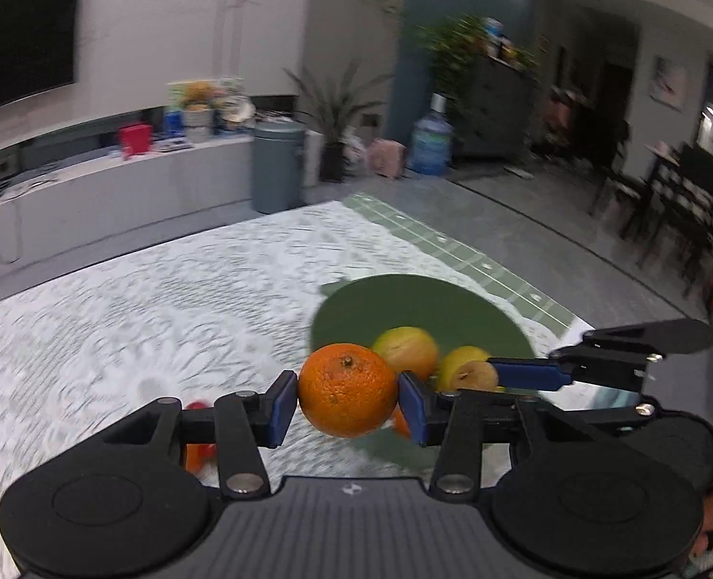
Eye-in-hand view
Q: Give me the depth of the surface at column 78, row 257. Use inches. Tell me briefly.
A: 44.9 inches or so.
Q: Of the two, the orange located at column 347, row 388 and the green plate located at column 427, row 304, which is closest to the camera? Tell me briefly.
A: The orange.
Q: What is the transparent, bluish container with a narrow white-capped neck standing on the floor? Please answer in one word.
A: Bottle
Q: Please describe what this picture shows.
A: A black gripper with blue fingertips is at an orange above a table with a white patterned cloth, where a green plate holds more fruit and a second gripper reaches in from the right, with a room containing plants and furniture in the background.
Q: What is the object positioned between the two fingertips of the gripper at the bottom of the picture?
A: An orange
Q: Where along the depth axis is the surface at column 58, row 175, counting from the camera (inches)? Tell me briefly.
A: Close to 41.8 inches.
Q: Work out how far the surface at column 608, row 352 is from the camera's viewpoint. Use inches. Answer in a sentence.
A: Its depth is about 6.1 inches.
